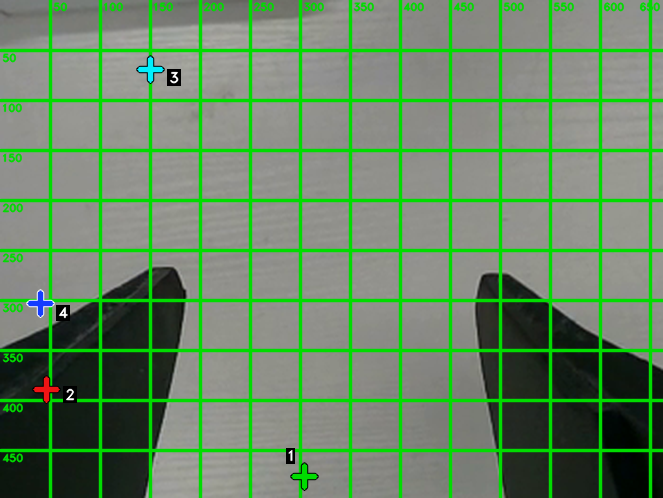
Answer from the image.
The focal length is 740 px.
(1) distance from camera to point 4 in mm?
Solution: 321 mm
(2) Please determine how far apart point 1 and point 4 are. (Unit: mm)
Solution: 135 mm
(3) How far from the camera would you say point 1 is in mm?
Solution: 327 mm
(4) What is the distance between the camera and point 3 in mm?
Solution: 309 mm
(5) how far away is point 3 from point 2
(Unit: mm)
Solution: 241 mm
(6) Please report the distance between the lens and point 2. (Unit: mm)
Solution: 90 mm
